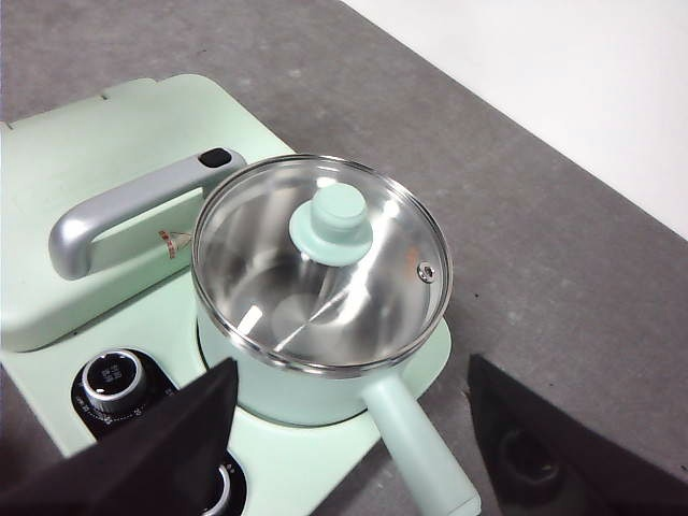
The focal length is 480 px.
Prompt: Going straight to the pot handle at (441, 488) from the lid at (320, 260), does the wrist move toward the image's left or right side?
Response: right

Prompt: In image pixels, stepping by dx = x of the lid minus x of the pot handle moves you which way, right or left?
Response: left

